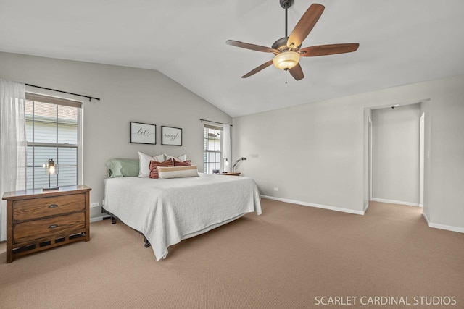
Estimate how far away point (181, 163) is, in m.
3.77
